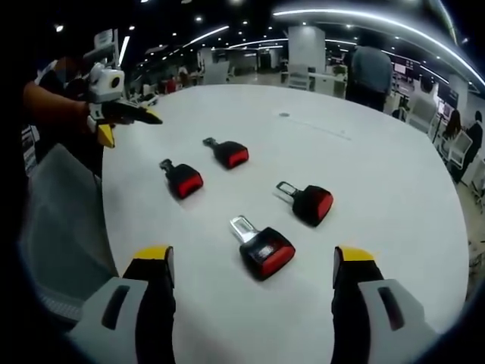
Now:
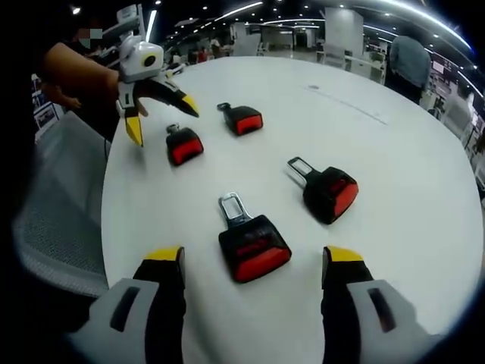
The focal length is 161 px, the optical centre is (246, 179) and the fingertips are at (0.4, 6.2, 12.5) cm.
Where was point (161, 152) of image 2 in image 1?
[162, 187]
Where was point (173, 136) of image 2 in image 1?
[174, 172]
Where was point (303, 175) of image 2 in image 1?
[290, 194]
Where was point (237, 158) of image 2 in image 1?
[233, 187]
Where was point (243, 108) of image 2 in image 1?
[229, 143]
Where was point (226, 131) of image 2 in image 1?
[217, 165]
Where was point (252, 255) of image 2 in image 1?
[268, 256]
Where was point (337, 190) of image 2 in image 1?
[318, 201]
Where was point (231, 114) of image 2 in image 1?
[220, 149]
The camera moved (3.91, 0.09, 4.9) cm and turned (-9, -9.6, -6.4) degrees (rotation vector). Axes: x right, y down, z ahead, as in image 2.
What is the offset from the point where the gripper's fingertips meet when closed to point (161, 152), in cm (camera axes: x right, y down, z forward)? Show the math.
In image 1: (162, 187)
Lens distortion: noticeable, but triangulation still works here
Corrected for the turn = (162, 187) rotated by (9, 9.6, 6.4) degrees = (194, 155)
Shift in x = 194 - 161 = 33 px
Pixels from centre = 194 - 246 = -52 px
Depth = (focal length * move right - pixels from centre * move ahead) / shift = (161 * 3.91 - (-52) * 4.9) / 33 = (629.51 - (-254.8)) / 33 = 884.31 / 33 = 26.8 cm
Right of the camera ≈ -15.9 cm
Down from the camera ≈ -5.0 cm
From the fingertips = (right, down, depth) - fingertips = (-15.9, -5.0, 26.8) - (0.4, 6.2, 12.5) = (-16.3, -11.2, 14.3) cm
Would closing now pinch that exact spot? no
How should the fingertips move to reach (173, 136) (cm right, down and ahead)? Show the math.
In image 1: (174, 172)
Lens distortion: small
Corrected for the turn = (174, 172) rotated by (9, 9.6, 6.4) degrees = (206, 141)
Shift in x = 206 - 173 = 33 px
Pixels from centre = 206 - 246 = -40 px
Depth = (focal length * move right - pixels from centre * move ahead) / shift = (161 * 3.91 - (-40) * 4.9) / 33 = (629.51 - (-196)) / 33 = 825.51 / 33 = 25.0 cm
Right of the camera ≈ -12.5 cm
Down from the camera ≈ -7.5 cm
From the fingertips = (right, down, depth) - fingertips = (-12.5, -7.5, 25.0) - (0.4, 6.2, 12.5) = (-12.9, -13.7, 12.5) cm
Would closing now pinch that exact spot? no
